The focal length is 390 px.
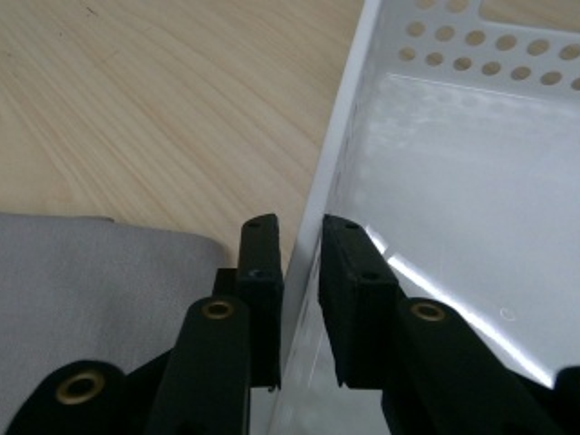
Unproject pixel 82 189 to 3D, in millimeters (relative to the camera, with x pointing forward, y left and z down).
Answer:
(197, 108, -15)

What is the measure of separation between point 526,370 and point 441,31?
0.529ft

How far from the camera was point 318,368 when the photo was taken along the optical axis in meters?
0.165

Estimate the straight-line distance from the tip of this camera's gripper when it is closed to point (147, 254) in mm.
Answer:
74

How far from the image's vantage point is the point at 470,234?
18.9 centimetres

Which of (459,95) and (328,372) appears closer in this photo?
(328,372)

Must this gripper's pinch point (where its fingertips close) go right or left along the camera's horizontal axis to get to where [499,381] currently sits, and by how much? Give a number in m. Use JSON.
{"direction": "right", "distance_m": 0.028}

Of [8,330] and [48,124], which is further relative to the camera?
[48,124]

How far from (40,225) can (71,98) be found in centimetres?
10.2

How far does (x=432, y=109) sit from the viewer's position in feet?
0.713

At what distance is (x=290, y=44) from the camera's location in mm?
237

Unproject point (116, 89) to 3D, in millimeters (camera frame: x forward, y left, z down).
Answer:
(223, 102, -75)

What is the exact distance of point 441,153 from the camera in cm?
20.6

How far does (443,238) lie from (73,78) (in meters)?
0.226

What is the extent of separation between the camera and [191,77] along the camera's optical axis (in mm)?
227

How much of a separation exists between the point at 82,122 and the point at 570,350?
25.9cm

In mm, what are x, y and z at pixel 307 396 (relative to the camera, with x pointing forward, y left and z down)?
(160, -7, 73)

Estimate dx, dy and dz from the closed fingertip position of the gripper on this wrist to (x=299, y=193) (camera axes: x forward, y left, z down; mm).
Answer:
(83, -4, -21)

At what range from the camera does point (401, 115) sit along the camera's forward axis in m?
0.216

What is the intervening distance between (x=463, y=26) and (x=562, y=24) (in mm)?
87

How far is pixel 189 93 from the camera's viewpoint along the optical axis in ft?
0.728

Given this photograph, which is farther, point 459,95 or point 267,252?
point 459,95

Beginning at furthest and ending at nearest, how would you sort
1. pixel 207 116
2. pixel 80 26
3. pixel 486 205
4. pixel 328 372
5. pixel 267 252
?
pixel 80 26, pixel 207 116, pixel 486 205, pixel 328 372, pixel 267 252

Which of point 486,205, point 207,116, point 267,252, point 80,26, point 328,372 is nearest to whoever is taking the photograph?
point 267,252

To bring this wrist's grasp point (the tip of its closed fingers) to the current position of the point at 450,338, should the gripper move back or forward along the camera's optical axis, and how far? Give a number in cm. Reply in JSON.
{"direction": "back", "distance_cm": 4.9}

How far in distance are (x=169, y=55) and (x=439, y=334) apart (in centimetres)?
22.8

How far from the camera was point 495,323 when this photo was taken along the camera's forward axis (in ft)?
0.565
